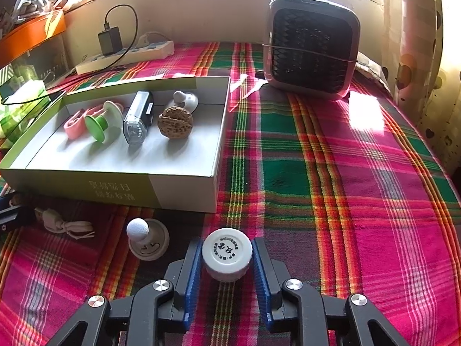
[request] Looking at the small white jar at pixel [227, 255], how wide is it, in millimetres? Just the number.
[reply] 26
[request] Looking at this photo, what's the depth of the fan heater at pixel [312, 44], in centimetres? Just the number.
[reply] 19.3
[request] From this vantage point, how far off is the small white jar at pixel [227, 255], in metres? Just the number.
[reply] 0.108
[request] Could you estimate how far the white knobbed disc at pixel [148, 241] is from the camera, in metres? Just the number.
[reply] 0.113
